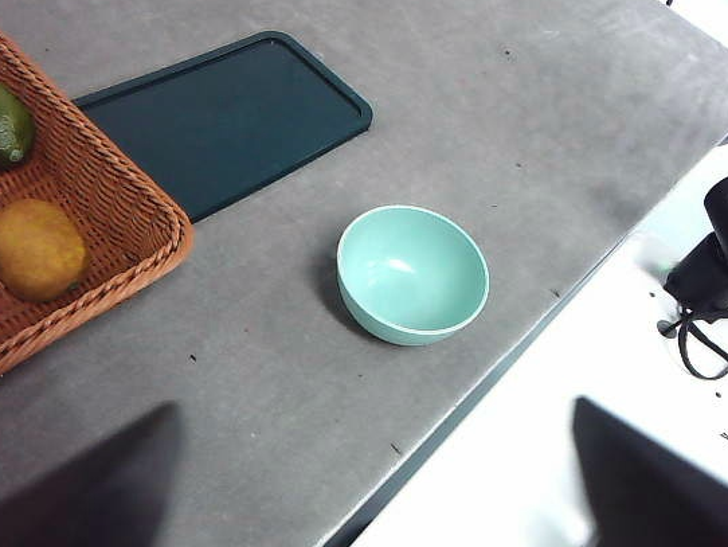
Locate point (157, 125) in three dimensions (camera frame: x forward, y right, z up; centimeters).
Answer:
(55.0, -18.4, 13.2)

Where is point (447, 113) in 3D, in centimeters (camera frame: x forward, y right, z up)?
(66.2, 9.2, 17.5)

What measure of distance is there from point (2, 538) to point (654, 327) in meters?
0.559

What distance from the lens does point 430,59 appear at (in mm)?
711

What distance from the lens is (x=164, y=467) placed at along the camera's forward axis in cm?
11.3

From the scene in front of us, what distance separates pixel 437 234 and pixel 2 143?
1.088 ft

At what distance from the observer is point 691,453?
0.476 m

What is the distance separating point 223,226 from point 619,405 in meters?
0.354

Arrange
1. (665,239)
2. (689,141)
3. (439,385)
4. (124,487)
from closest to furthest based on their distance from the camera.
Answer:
(124,487) → (439,385) → (665,239) → (689,141)

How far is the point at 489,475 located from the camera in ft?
1.425

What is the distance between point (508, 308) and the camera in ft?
1.733

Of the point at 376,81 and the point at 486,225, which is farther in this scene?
the point at 376,81

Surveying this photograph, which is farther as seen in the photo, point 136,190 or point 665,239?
point 665,239

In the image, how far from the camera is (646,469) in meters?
0.091

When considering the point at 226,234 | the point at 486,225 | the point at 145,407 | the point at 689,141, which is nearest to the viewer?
the point at 145,407

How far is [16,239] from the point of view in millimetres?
397

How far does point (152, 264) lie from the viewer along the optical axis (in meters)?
0.399

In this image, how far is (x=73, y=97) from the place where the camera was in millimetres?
550

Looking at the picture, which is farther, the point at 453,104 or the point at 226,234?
the point at 453,104

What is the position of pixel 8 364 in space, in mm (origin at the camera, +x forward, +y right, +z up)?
(353, -201, -52)

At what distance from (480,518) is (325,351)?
0.159 metres

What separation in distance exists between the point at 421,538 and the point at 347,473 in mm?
63

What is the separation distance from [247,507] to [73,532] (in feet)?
1.061
